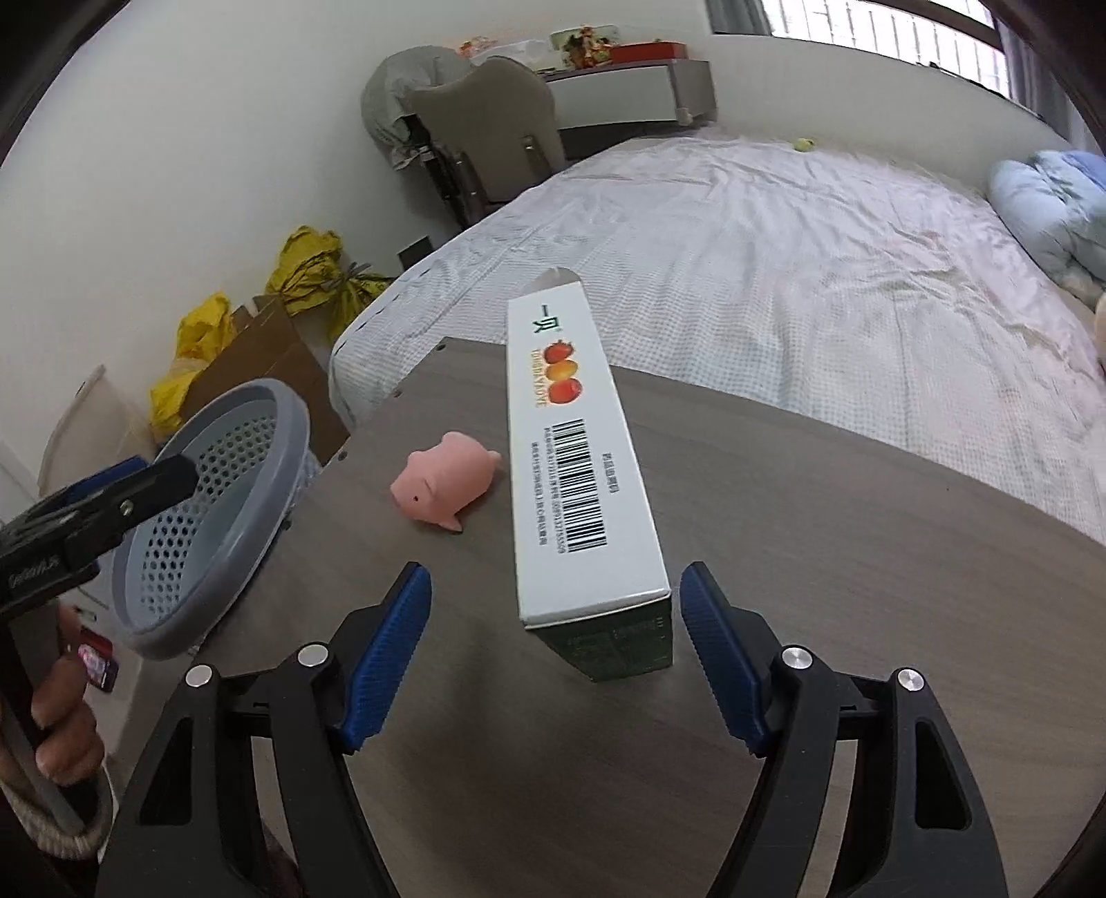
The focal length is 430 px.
Q: What width must the gripper clear to close on the pink pig toy? Give it in cm. No need to be exact. Number only.
A: 4
Q: What's the depth of the pink pig toy in this frame? Give it in cm. No need to be exact. Number only.
A: 18
